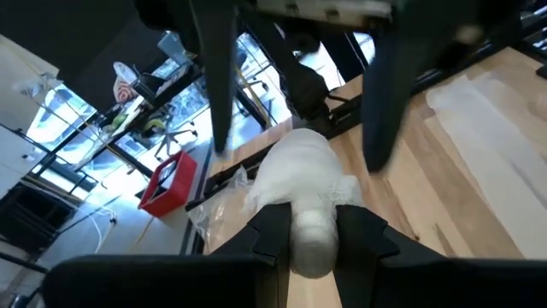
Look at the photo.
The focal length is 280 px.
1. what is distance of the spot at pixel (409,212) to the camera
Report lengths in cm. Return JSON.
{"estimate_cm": 41.0}
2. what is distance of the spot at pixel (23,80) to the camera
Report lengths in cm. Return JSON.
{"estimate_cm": 314.3}
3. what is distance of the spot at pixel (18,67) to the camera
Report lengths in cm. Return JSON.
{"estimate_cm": 305.1}
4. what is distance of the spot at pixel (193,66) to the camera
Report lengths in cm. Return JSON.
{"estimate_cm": 182.6}
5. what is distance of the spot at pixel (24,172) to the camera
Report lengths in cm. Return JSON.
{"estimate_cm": 344.9}
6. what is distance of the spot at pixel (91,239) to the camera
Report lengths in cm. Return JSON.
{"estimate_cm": 319.8}
